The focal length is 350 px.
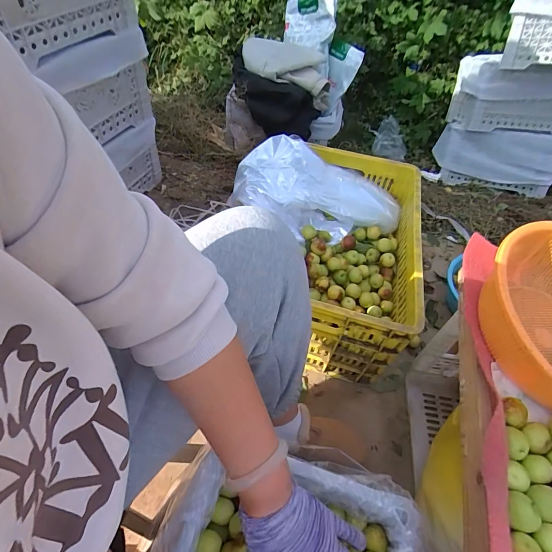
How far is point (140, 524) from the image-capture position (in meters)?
0.58

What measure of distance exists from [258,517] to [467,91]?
1704 mm

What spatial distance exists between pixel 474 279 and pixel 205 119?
4.107ft

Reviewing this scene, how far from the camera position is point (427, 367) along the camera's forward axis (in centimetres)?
79.6

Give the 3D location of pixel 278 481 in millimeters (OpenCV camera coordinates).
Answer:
(3, 200, 341)

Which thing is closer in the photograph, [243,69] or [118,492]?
[118,492]

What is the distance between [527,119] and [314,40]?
0.90 metres

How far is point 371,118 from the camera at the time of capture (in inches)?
72.93

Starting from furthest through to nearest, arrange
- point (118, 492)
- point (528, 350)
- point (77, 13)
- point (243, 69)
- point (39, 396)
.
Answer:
point (243, 69) → point (77, 13) → point (528, 350) → point (118, 492) → point (39, 396)

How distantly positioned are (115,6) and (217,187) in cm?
55.6

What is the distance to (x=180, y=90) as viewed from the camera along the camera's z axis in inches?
64.43

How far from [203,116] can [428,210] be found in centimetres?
94.8

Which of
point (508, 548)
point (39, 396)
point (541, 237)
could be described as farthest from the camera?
point (541, 237)

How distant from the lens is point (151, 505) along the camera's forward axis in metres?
0.65

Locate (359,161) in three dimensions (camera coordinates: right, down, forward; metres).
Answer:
(0.225, -0.311, 0.949)

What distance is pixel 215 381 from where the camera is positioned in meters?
0.33

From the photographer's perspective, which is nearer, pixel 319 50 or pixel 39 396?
pixel 39 396

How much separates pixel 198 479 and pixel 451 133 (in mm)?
1674

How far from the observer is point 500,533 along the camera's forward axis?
0.31 m

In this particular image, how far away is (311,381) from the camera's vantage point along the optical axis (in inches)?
32.32

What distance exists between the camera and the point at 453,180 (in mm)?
1584

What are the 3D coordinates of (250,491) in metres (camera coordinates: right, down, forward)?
(-0.024, 0.207, 0.336)

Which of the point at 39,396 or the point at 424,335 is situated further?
the point at 424,335
